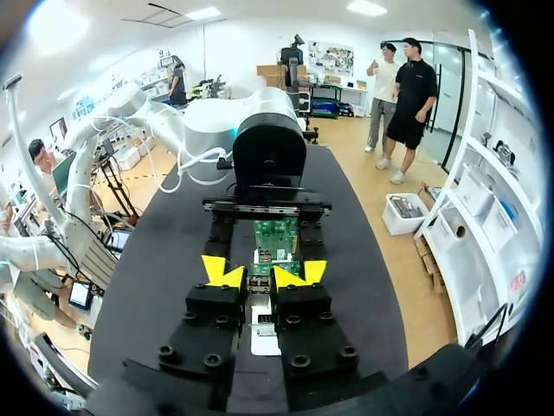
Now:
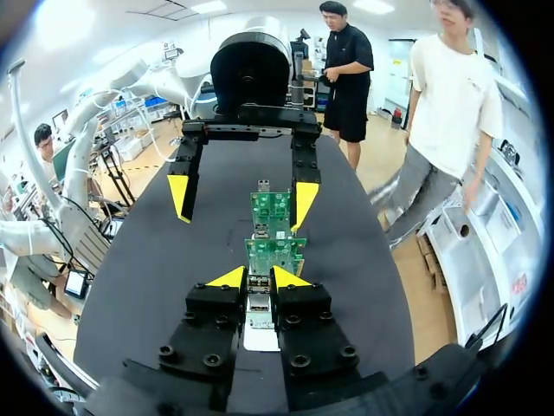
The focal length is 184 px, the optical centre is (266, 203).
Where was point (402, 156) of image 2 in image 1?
[398, 158]
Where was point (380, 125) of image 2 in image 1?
hidden
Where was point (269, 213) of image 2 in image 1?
[270, 235]
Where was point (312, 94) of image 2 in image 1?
[308, 99]
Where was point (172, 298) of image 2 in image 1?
[182, 310]
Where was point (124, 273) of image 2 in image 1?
[133, 287]
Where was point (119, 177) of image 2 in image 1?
[118, 188]
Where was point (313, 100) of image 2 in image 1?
[309, 105]
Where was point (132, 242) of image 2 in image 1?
[138, 257]
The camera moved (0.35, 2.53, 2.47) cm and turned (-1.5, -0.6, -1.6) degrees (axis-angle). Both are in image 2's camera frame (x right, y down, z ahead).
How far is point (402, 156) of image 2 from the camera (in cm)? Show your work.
Same point in image 1: (398, 158)
Lens distortion: too large to triangulate
Depth by eye ≈ 208.9 cm
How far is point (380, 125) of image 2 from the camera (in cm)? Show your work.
Same point in image 1: hidden, so can't triangulate
Depth by eye ≈ 302.3 cm
